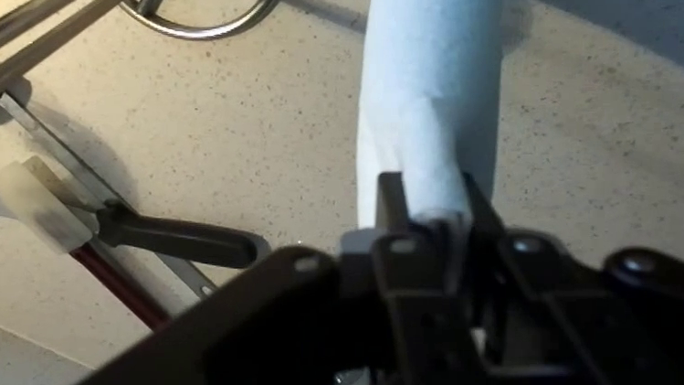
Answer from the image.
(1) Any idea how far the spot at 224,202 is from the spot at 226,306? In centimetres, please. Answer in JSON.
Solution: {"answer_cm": 42.1}
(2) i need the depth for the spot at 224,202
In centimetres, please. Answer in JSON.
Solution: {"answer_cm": 52.2}
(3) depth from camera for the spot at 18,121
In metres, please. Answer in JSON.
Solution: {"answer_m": 0.506}
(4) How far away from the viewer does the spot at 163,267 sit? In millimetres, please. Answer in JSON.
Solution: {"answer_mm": 565}
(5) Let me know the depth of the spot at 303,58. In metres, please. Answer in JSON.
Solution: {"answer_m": 0.448}
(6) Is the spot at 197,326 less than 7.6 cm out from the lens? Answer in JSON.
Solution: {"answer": false}
